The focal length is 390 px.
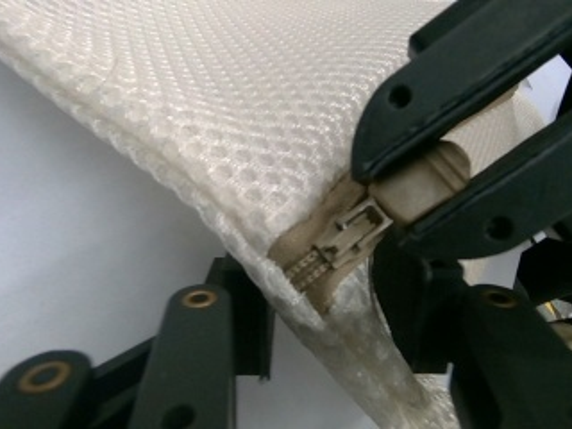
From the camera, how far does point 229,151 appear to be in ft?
0.211

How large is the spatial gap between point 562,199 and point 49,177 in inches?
4.05

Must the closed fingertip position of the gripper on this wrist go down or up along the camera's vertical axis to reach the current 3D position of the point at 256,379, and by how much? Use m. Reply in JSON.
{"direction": "down", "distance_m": 0.035}

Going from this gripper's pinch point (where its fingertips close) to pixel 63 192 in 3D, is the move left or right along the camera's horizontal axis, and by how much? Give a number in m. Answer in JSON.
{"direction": "left", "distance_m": 0.064}

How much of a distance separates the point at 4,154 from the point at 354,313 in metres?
0.088

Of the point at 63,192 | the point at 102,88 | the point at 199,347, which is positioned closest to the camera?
the point at 199,347

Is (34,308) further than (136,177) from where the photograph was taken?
No

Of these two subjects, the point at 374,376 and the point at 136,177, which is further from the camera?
the point at 136,177

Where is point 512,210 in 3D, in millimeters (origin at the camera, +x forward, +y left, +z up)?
(49, -29, 1)

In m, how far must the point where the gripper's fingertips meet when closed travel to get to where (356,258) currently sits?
0.055

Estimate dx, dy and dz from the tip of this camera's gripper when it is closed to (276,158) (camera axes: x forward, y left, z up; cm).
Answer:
(-4.8, 1.1, 1.7)

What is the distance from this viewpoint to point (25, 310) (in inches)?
3.14

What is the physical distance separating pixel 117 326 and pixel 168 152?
48mm

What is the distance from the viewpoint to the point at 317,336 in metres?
0.060

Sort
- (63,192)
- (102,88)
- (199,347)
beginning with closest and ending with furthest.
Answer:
(199,347) → (102,88) → (63,192)

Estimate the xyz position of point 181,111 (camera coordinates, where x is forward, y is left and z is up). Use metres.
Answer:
(0.068, 0.018, 0.018)

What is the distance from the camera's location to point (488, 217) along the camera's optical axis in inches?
1.97

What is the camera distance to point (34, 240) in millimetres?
86

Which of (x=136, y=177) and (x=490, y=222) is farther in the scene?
(x=136, y=177)

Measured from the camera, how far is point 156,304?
9.4 centimetres

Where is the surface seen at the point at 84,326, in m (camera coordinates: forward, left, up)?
(0.084, 0.044, -0.024)

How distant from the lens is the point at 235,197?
6.0 cm

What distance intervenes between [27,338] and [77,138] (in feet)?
0.167

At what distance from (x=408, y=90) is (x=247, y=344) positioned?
46 mm

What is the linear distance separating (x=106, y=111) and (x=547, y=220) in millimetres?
68

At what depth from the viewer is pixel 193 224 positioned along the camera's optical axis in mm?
109

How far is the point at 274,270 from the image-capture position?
5.8 cm
